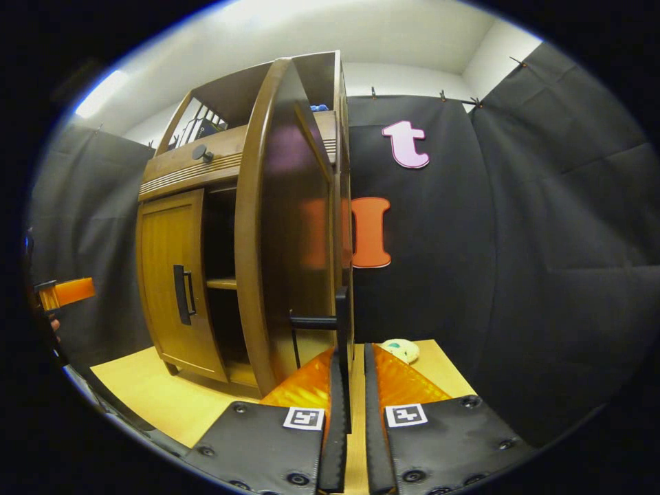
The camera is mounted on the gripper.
Is the spot at x=226, y=107 less than 1500 millimetres away from where the picture was taken?
yes

How far do you reckon the spot at x=433, y=326 is from the spot at x=510, y=221?
approx. 655 millimetres

Is the spot at x=447, y=289 nearer the camera than the spot at x=388, y=373 is?
no

Tell me how much more distant the spot at x=388, y=97 is than the spot at x=510, y=221.
approx. 265 millimetres

